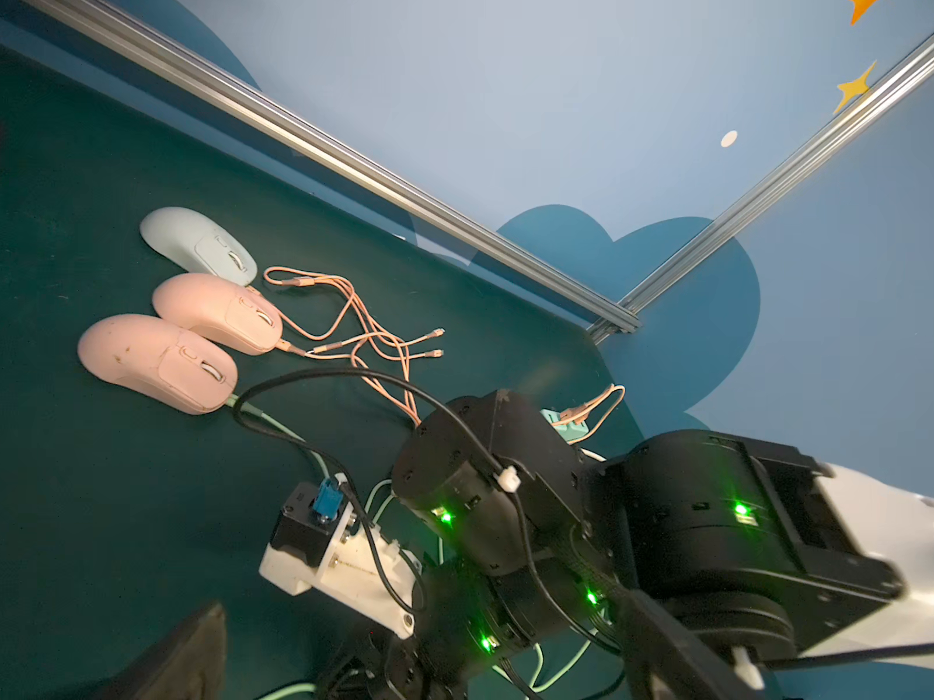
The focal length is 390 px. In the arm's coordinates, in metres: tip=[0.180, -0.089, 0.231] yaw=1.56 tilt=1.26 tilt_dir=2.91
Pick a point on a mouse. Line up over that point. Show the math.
Mouse: at (139, 351)
Going straight down, the gripper lands at: (215, 687)
Offset right in the image ≈ -0.117 m
Offset up in the image ≈ 0.174 m
Image right, in the arm's axes = (cos(yaw), sin(yaw)) = (cos(1.56), sin(1.56)) = (0.011, 1.000)
Image up, in the arm's axes = (-sin(yaw), cos(yaw)) = (-1.000, 0.011)
Move = offset right * image right + offset up * image up = -0.117 * (0.011, 1.000) + 0.174 * (-1.000, 0.011) = (-0.175, -0.115) m
Goal = tip + move = (0.180, -0.089) + (-0.175, -0.115) = (0.005, -0.204) m
Length of the move = sqrt((-0.175)^2 + (-0.115)^2) = 0.209 m
Lined up before the move (within 0.02 m)? 0.209 >= 0.02, so no
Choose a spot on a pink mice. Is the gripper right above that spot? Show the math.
Pink mice: at (220, 310)
Going straight down, the gripper lands at: (215, 687)
Offset right in the image ≈ -0.083 m
Offset up in the image ≈ 0.241 m
Image right, in the arm's axes = (cos(yaw), sin(yaw)) = (cos(1.56), sin(1.56)) = (0.011, 1.000)
Image up, in the arm's axes = (-sin(yaw), cos(yaw)) = (-1.000, 0.011)
Move = offset right * image right + offset up * image up = -0.083 * (0.011, 1.000) + 0.241 * (-1.000, 0.011) = (-0.242, -0.080) m
Goal = tip + move = (0.180, -0.089) + (-0.242, -0.080) = (-0.062, -0.169) m
Length of the move = sqrt((-0.242)^2 + (-0.080)^2) = 0.255 m
Lined up (within 0.02 m)? 0.255 >= 0.02, so no
